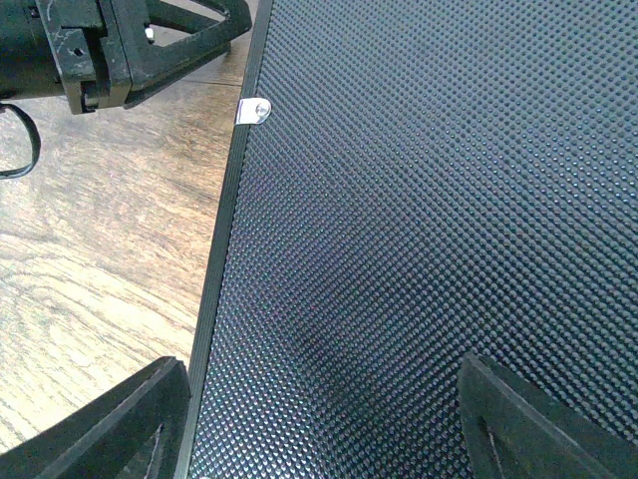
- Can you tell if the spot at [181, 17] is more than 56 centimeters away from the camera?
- Nope.
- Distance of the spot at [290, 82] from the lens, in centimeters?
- Around 14.6 centimeters.
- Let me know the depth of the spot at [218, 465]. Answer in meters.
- Around 0.119 meters.
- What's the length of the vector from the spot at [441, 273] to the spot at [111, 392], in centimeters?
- Around 8.4 centimeters.
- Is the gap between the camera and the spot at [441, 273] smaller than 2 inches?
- Nope.
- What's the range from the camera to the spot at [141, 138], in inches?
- Around 10.5 inches.
